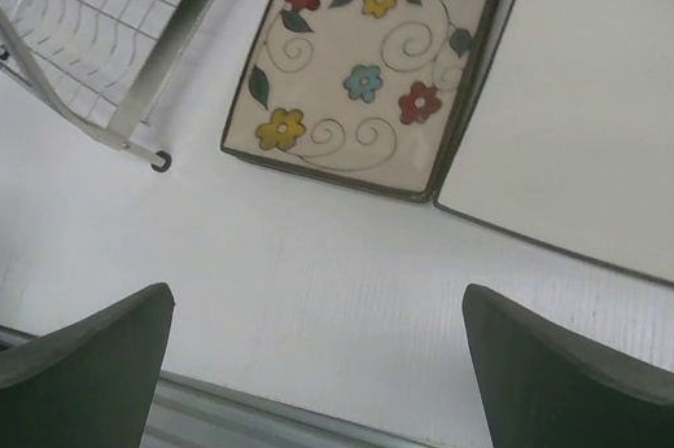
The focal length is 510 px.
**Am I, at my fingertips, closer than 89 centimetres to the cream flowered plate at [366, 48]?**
Yes

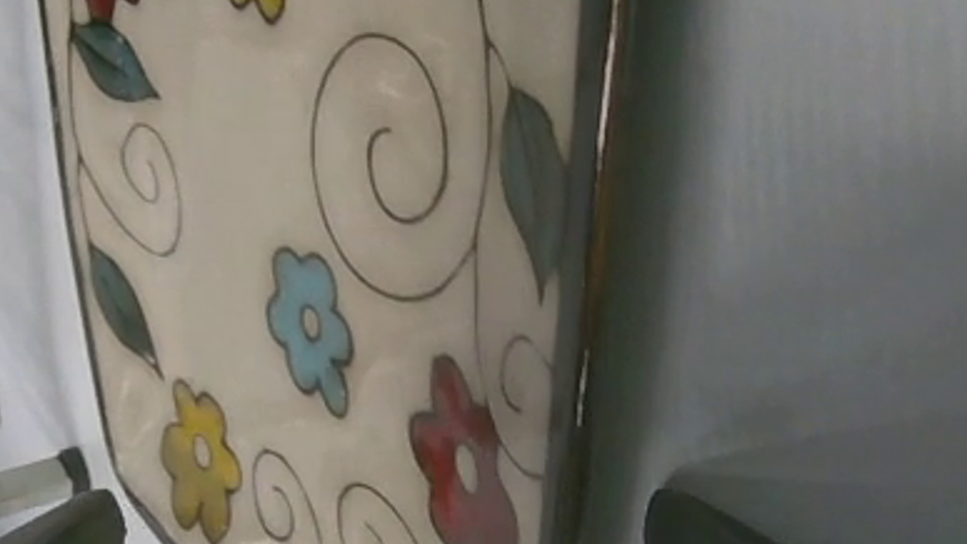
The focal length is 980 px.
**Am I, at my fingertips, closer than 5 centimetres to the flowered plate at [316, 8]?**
No

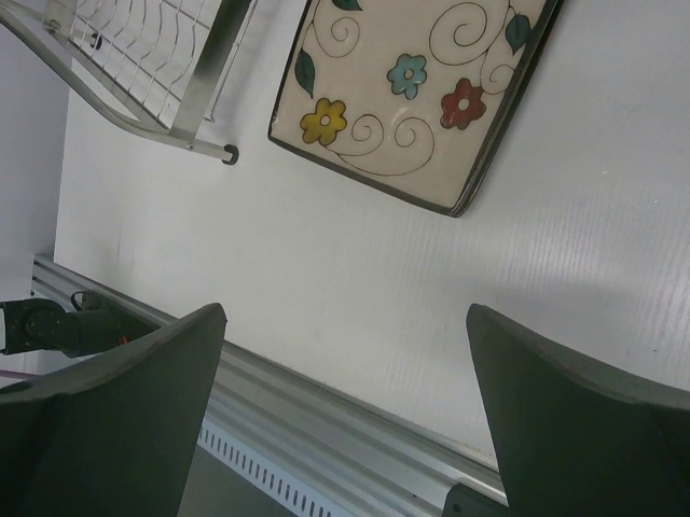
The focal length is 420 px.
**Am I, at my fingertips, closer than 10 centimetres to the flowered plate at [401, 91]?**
No

